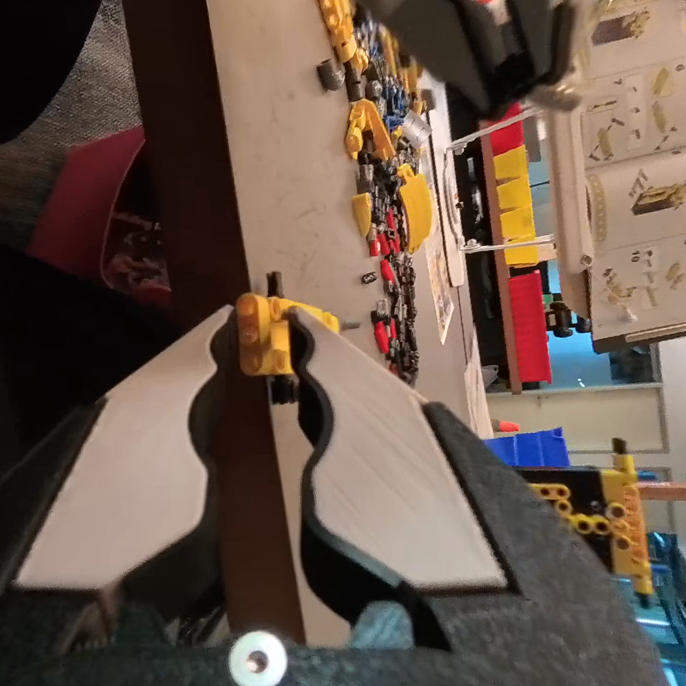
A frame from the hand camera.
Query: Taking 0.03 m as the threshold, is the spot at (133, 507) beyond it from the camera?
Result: yes
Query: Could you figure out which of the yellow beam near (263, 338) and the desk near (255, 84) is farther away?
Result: the desk
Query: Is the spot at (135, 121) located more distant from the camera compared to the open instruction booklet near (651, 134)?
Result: yes
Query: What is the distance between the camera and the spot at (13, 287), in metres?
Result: 0.192 m
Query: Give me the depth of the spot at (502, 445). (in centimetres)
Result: 55.1 cm
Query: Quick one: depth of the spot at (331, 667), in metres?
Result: 0.051 m
